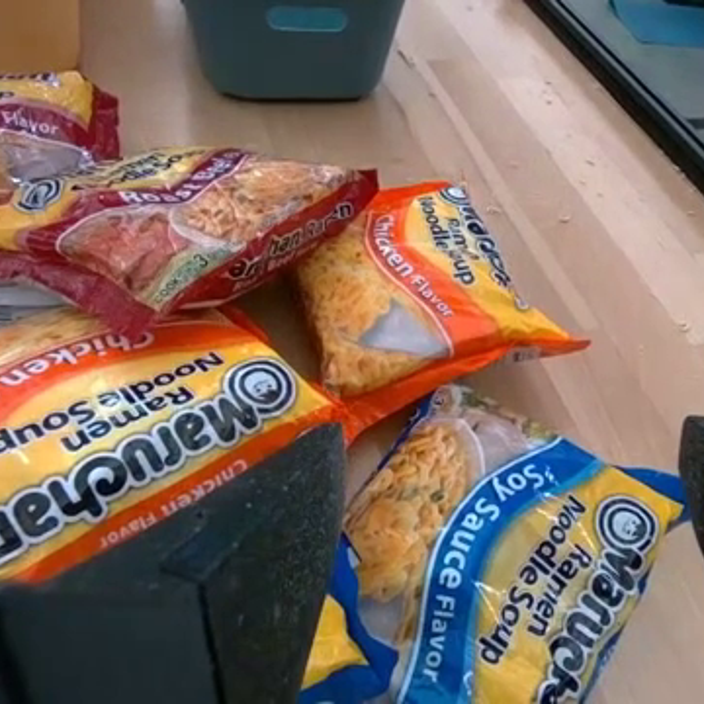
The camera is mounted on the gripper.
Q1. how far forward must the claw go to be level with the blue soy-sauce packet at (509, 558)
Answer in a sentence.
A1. To be level with the blue soy-sauce packet at (509, 558), the gripper must still advance 7.0 cm.

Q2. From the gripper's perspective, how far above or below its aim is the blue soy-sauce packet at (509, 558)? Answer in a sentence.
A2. The TCP, moving up or down in the tool frame to center on the blue soy-sauce packet at (509, 558), needs to go 7.6 cm down.

